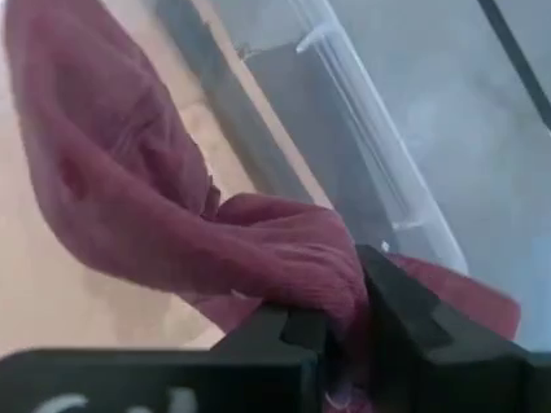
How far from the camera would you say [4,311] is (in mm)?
254

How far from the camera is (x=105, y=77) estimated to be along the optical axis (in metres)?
0.114

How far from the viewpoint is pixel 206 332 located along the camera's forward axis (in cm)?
28.2

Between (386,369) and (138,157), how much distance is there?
0.082 meters

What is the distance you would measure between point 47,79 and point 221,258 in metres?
0.062

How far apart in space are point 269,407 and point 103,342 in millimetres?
264

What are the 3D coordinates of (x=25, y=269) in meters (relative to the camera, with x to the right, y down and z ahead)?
(-0.148, 0.038, 0.259)

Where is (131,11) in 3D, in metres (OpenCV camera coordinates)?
(-0.098, -0.135, 0.293)

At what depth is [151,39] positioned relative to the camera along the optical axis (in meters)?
0.296

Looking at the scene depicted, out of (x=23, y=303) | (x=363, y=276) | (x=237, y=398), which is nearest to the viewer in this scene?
(x=237, y=398)

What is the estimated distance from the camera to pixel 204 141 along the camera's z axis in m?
0.302

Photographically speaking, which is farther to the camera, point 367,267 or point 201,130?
point 201,130

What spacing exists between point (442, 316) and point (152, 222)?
68mm

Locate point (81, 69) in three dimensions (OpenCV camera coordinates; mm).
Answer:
(-50, -35, 110)

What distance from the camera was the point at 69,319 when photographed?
263 mm

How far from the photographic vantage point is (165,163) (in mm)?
117

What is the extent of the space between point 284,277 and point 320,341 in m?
0.025

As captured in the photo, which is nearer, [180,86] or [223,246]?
[223,246]

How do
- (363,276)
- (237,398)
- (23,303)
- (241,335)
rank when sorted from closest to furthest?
(237,398) → (241,335) → (363,276) → (23,303)

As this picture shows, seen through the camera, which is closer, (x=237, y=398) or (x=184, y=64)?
(x=237, y=398)

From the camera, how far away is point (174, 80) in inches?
11.78

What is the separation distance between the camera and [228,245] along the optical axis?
9.4 centimetres
